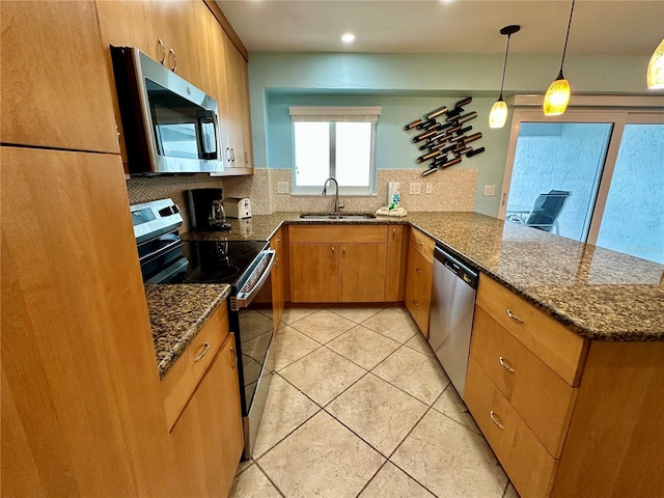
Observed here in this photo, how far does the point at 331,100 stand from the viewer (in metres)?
2.92

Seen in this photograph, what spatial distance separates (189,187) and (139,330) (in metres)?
1.91

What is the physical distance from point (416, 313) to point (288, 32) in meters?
2.51

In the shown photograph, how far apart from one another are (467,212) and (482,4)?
5.96ft

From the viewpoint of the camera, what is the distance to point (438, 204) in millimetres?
3119

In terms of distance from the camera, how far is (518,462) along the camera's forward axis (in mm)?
1120

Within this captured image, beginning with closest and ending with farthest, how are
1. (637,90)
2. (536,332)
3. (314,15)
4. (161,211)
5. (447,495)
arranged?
(536,332) → (447,495) → (161,211) → (314,15) → (637,90)

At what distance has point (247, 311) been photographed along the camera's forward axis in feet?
4.25

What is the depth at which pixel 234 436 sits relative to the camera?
1.19 m

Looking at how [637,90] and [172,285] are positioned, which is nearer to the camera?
[172,285]

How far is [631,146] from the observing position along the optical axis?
10.1 feet

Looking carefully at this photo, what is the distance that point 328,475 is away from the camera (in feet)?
4.21

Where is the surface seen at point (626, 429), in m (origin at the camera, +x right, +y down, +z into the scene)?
(0.95, 0.58, 0.91)

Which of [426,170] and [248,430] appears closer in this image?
[248,430]

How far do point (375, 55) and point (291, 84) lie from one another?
819 millimetres

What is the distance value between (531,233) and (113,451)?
2.40m

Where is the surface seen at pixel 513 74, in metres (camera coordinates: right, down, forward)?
(1.71, -1.65, 2.66)

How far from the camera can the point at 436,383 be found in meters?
1.85

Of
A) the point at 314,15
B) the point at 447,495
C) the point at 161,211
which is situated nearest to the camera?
the point at 447,495

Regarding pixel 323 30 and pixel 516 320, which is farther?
pixel 323 30

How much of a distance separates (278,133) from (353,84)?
2.94 feet

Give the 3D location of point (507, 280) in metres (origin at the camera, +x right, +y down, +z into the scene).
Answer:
(0.72, 0.13, 1.16)

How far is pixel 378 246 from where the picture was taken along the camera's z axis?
2.65m
